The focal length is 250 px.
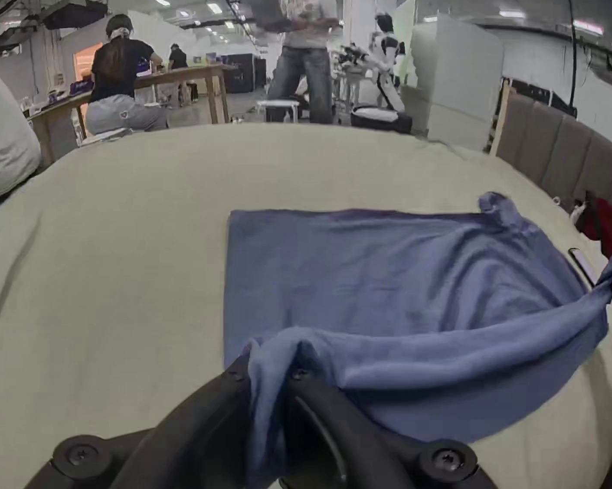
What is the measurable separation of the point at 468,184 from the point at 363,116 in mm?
2361

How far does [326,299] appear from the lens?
0.221 meters

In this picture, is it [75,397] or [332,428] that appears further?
[75,397]

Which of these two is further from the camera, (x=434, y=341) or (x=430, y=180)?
(x=430, y=180)

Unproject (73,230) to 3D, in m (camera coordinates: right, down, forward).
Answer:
(-0.357, -0.027, 0.264)

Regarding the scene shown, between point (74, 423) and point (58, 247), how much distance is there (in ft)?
0.889

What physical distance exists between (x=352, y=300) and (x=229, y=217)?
7.53 inches

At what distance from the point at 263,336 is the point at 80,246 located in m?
0.287

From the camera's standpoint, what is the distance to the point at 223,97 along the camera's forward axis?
182.2 cm

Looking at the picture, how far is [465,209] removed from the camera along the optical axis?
1.391ft

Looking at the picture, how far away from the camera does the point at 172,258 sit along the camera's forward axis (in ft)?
0.800

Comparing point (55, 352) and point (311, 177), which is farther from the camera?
point (311, 177)

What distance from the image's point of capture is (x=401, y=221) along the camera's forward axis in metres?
0.337

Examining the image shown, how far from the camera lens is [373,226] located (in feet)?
1.045

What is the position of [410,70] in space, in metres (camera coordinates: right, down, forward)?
(1.496, -2.301, 2.632)

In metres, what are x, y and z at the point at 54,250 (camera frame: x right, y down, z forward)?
(-0.355, 0.004, 0.226)

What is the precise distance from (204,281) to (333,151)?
0.480 metres

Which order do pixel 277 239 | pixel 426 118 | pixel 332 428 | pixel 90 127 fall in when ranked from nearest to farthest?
pixel 332 428, pixel 277 239, pixel 90 127, pixel 426 118

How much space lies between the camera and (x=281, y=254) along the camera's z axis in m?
0.262

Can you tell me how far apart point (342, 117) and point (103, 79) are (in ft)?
10.203

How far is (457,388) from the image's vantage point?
136 millimetres

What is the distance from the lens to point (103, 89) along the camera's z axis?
2.953ft

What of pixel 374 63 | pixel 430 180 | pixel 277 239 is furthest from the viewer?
pixel 374 63
